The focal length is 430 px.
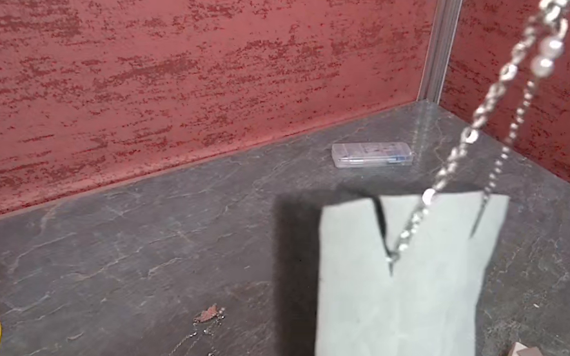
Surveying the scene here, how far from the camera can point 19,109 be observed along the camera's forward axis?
0.545m

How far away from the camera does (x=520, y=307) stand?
448 millimetres

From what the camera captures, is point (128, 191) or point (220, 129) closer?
point (128, 191)

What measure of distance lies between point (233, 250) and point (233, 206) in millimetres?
79

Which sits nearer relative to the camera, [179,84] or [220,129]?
[179,84]

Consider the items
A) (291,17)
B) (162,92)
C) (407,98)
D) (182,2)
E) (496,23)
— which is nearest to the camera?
(182,2)

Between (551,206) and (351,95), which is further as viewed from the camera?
(351,95)

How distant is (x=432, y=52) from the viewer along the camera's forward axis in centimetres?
85.9

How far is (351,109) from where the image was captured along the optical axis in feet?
2.680

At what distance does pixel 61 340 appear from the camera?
419 mm

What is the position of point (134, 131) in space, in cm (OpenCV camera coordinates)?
(-19.3, -5.4, 62.7)

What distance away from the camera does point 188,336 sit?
42.1 cm

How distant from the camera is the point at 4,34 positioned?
50.6cm

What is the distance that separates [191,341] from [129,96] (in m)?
0.318

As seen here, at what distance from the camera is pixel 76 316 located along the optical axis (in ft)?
1.452

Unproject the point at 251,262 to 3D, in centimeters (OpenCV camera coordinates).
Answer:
(-3.6, 9.2, 50.2)

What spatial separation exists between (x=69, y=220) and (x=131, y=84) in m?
0.173

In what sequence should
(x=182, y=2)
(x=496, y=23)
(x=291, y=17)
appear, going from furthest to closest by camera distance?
(x=496, y=23), (x=291, y=17), (x=182, y=2)

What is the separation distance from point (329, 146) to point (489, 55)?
35.1cm

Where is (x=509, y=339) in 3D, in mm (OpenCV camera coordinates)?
(237, 159, 414)

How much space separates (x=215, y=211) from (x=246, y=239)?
0.213 feet

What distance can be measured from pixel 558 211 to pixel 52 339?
0.645 m

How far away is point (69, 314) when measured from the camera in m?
0.445
